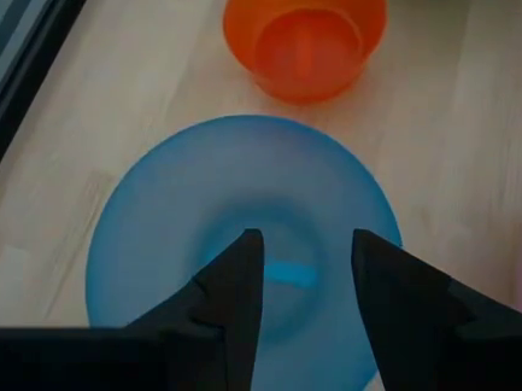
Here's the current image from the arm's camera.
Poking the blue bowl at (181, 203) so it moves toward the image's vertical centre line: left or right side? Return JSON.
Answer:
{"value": "left"}
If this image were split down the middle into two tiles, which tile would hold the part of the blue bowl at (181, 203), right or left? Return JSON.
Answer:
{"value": "left"}
